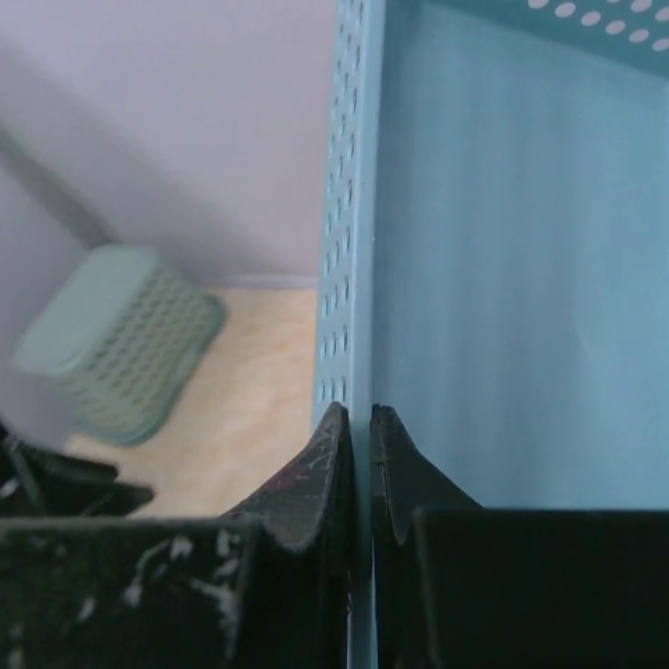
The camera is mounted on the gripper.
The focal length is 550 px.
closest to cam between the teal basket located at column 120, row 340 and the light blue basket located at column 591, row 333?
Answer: The closer one is the light blue basket.
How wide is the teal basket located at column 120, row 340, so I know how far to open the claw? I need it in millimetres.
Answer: 239 mm or so.
